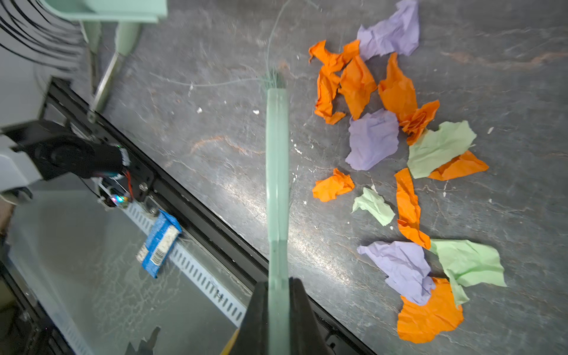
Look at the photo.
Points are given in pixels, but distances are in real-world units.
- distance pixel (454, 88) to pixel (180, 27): 18.6 in
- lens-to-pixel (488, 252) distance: 9.5 in
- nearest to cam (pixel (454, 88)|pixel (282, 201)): pixel (282, 201)
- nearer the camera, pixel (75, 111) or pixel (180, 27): pixel (180, 27)
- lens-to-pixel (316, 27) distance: 12.3 in
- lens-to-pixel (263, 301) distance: 3.0 in
